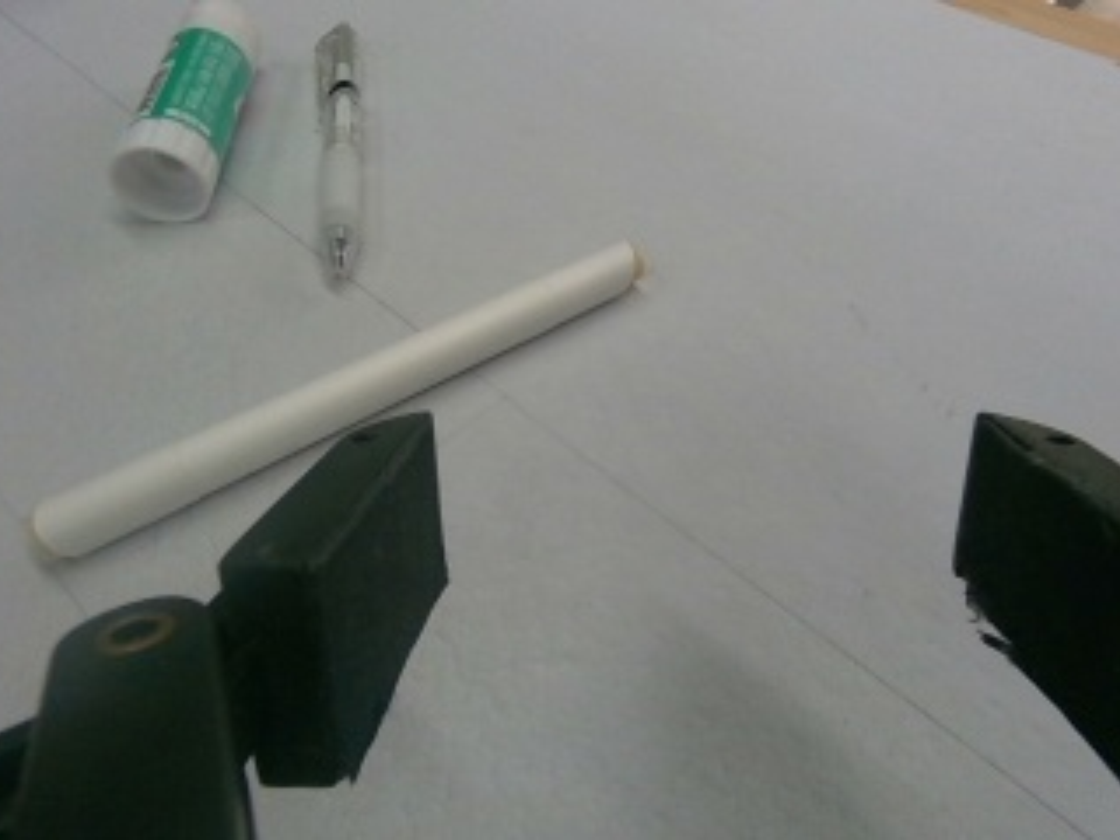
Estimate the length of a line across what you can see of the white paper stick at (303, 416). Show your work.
Actual size ≈ 14.3 cm
Endpoints: (41, 538), (638, 263)
Size in the image = √((638 - 41)² + (538 - 263)²) = 657 px
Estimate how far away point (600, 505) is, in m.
0.165
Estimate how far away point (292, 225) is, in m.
0.222
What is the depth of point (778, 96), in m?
0.283
